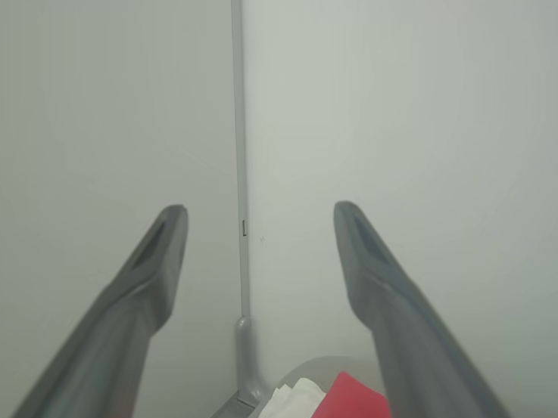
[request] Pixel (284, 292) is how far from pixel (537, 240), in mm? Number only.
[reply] 488
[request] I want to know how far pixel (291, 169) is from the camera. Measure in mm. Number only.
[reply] 757
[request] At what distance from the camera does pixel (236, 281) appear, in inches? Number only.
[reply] 33.0
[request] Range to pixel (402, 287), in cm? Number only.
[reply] 7.4
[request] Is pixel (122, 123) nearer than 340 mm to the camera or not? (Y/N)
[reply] N.
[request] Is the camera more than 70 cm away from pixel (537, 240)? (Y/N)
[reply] N.
